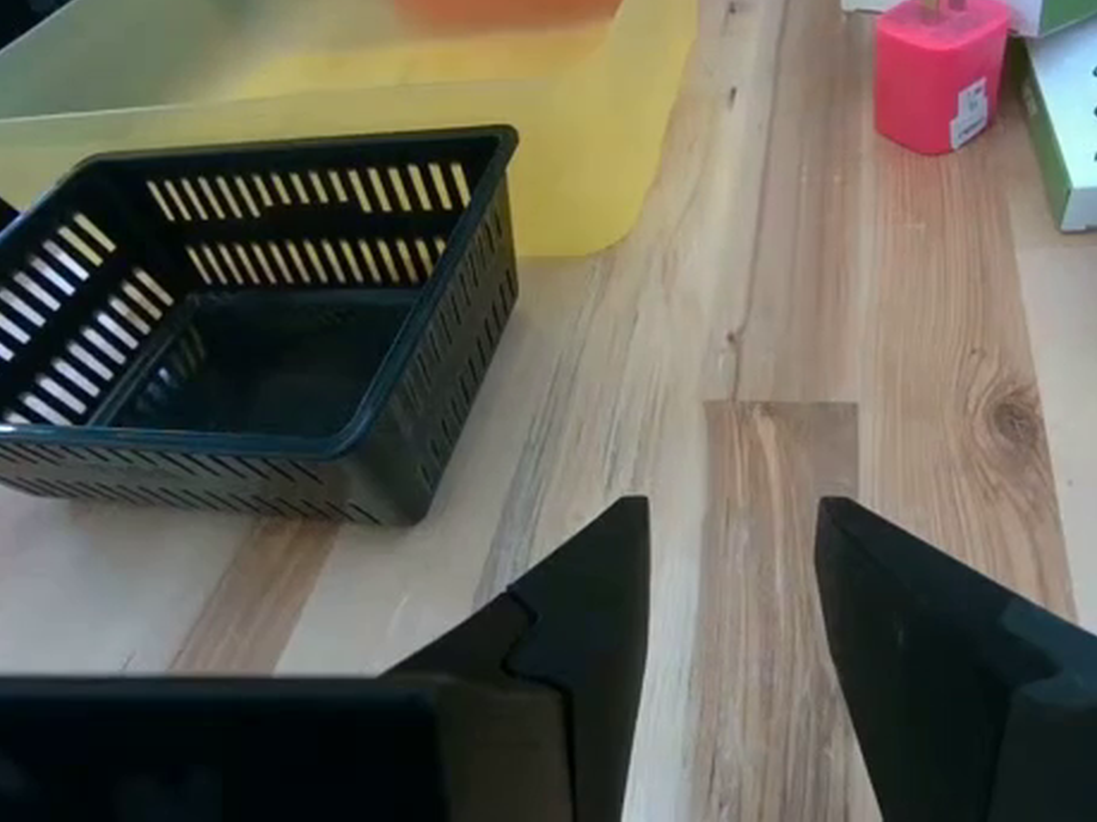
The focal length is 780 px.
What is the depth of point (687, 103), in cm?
30.9
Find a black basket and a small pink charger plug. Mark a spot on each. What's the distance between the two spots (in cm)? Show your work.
Black basket: at (209, 345), depth ≈ 25.7 cm
Small pink charger plug: at (940, 34), depth ≈ 23.5 cm
Difference across the image ≈ 25.5 cm
Depth difference = 25.7 − 23.5 = 2.2 cm
Straight-line distance = √(difference across the image² + depth difference²) = √(25.5² + 2.2²) = 25.6 cm
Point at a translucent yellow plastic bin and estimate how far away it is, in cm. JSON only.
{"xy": [261, 48], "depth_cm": 39.6}
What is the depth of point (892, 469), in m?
0.18
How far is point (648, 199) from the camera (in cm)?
27.2
